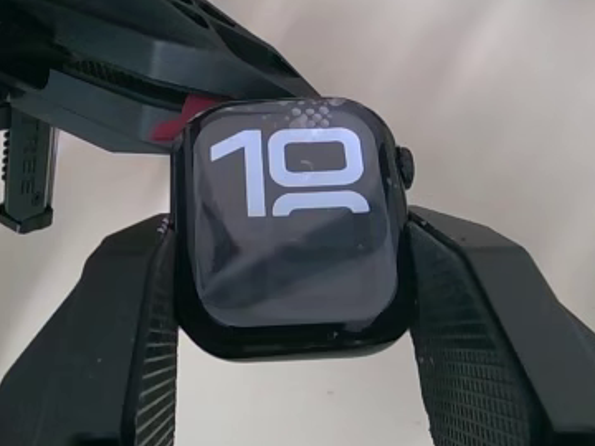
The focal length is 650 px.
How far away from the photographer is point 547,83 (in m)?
0.149

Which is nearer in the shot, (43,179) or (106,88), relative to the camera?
(106,88)

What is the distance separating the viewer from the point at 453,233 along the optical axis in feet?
0.286

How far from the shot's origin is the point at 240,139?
9.4 cm

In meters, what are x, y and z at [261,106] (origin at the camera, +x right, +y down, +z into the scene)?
(-0.005, -0.017, 0.097)

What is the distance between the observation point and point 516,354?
6.6 cm

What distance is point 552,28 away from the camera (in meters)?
0.149

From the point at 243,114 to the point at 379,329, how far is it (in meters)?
0.035

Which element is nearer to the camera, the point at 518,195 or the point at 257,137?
the point at 257,137

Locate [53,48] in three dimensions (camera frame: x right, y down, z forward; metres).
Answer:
(-0.045, -0.032, 0.116)

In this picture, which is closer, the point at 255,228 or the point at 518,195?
the point at 255,228

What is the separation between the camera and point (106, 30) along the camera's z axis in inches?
4.27

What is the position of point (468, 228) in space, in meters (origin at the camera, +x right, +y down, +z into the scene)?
(0.023, 0.001, 0.092)

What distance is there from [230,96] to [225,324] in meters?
0.039

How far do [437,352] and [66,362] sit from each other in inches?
1.86

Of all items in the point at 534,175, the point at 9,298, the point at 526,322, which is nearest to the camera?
the point at 526,322

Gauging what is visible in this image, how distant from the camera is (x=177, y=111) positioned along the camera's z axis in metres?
0.109

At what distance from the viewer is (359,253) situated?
9.2cm

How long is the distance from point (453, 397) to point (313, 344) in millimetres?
18

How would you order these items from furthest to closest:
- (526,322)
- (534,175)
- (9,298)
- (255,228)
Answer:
(9,298), (534,175), (255,228), (526,322)

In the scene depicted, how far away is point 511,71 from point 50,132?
10.6 centimetres

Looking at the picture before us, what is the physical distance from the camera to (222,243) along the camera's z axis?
9.0cm

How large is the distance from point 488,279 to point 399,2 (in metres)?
0.121
